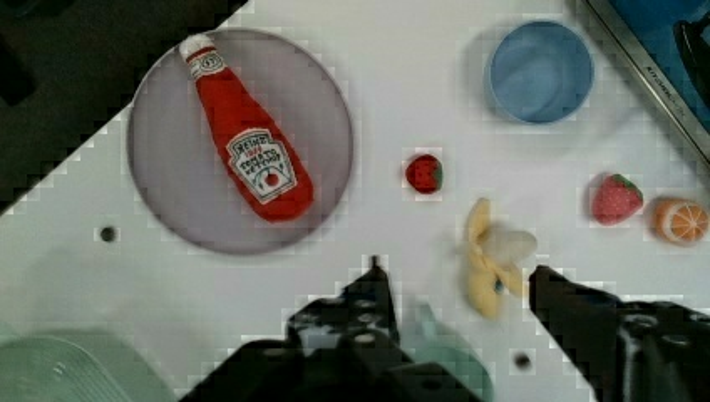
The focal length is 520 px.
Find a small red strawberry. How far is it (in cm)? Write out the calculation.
Pixel: (424, 173)
Endpoints: (423, 154), (423, 193)
Size in pixels = 193 - 154 = 39 px
True size ~ 4.4 cm
Depth = focal length * true size / size in pixels = 520 * 4.4 / 39 = 58.7 cm
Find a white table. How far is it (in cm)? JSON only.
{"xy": [402, 82], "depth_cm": 59.6}
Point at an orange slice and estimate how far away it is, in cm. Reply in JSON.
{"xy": [680, 220], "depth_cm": 58.6}
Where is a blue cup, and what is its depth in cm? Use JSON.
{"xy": [540, 71], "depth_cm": 59.0}
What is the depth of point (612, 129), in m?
0.606
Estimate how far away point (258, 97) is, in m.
0.582
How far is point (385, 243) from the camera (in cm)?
59.5
